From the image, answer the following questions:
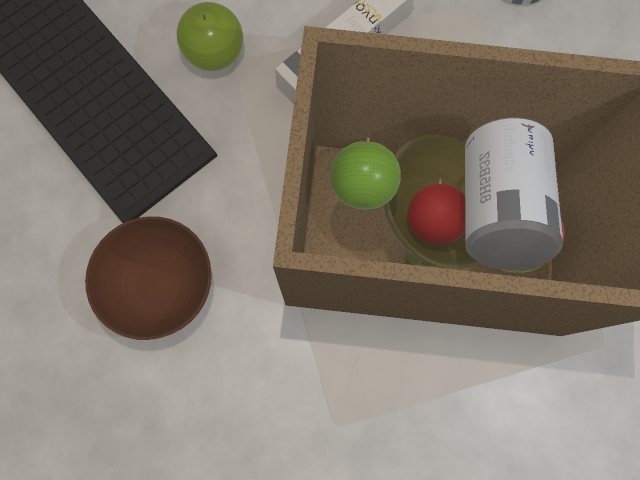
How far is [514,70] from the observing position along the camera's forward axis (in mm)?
495

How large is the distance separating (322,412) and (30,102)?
482mm

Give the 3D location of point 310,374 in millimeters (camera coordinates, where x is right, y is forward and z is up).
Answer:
(-10, 639, -143)

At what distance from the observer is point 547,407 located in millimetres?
634

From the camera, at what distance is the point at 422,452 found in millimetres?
622

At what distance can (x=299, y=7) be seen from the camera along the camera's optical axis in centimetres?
74.3

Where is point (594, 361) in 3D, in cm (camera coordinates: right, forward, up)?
(29.5, 64.6, -13.0)

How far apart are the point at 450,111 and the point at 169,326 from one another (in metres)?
0.358

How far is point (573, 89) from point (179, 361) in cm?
46.5

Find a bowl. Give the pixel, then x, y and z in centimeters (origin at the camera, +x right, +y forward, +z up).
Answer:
(148, 278), at (-18.7, 65.7, -4.2)

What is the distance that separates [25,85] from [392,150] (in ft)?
1.411

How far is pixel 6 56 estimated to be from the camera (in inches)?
27.71

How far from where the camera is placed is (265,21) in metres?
0.738

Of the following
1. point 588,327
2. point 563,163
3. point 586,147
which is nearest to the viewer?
point 588,327

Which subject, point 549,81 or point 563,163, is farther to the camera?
point 563,163

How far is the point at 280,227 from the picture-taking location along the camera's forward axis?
44.8 cm

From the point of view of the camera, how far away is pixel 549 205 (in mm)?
461
